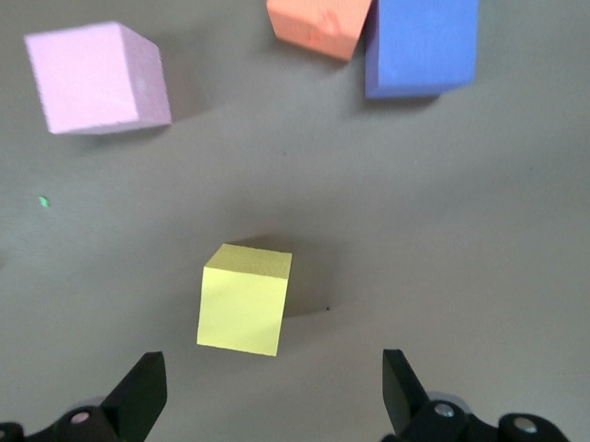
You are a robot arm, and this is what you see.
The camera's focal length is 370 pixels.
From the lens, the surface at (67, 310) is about 0.335 meters away.
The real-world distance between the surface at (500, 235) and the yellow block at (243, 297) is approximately 0.216 meters.
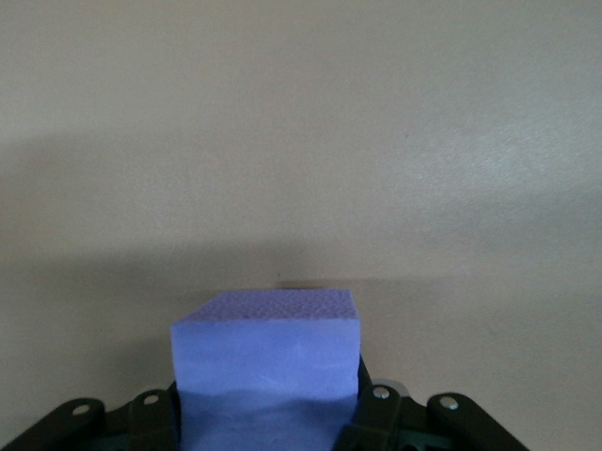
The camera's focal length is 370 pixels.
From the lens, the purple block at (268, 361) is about 0.111 meters away.
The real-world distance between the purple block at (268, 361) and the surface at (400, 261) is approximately 0.114 meters.
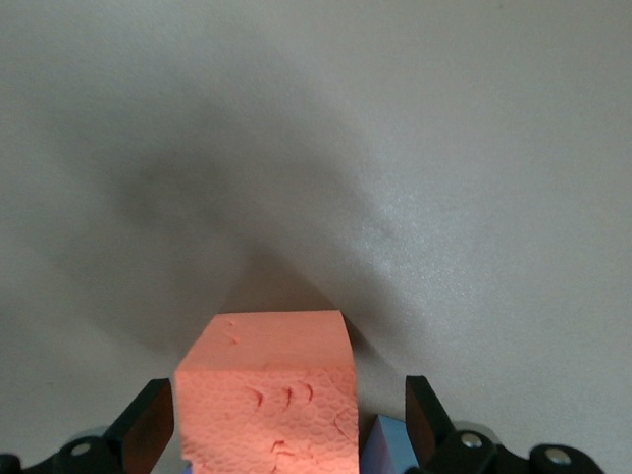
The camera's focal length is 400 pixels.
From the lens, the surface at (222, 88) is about 0.169 meters away.
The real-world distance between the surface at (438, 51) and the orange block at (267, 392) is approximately 0.152 meters.
